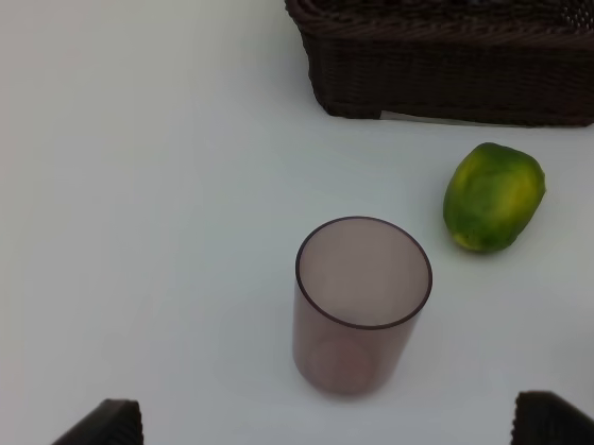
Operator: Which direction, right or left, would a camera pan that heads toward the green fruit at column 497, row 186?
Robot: right
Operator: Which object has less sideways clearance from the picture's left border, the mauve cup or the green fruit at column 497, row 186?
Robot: the mauve cup
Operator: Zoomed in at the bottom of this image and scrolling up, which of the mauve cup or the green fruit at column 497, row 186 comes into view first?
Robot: the mauve cup
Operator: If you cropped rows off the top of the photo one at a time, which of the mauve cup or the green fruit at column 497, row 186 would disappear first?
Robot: the green fruit
